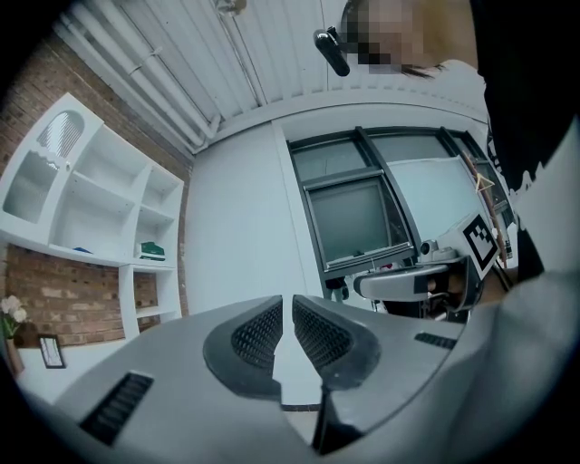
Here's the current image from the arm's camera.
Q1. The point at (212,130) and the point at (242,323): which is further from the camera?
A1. the point at (212,130)

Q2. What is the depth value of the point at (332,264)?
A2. around 41.9 inches

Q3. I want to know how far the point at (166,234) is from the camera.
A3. around 29.1 inches

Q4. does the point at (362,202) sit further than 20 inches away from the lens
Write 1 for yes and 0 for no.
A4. 1

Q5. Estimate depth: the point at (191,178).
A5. around 51.2 inches

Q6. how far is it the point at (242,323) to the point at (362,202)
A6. around 57.3 inches

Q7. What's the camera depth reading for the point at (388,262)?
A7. around 38.3 inches

